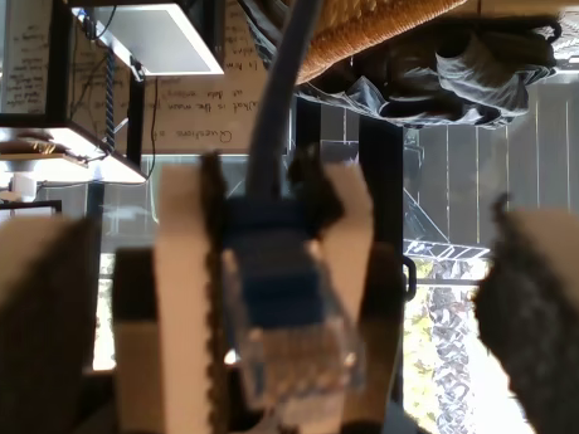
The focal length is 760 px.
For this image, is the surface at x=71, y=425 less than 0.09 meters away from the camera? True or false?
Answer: False
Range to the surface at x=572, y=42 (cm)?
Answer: 210.6 centimeters
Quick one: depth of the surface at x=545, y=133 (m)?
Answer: 2.944 meters
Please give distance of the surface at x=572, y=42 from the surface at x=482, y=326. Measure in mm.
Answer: 2174 millimeters
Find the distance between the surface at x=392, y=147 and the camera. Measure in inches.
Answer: 96.0 inches
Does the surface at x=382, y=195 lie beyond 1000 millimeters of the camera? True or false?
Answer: True
